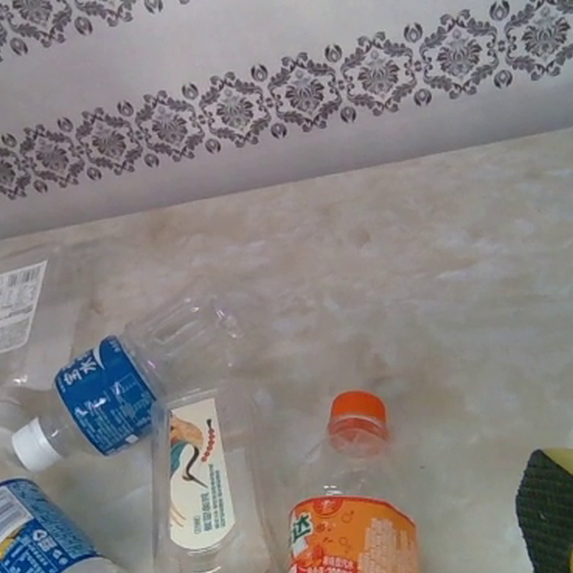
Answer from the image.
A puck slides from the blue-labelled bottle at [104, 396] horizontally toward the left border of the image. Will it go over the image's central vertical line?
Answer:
No.
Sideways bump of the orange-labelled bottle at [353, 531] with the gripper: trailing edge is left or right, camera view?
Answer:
Left.
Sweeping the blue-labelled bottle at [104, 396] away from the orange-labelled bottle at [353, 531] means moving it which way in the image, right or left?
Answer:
Left.
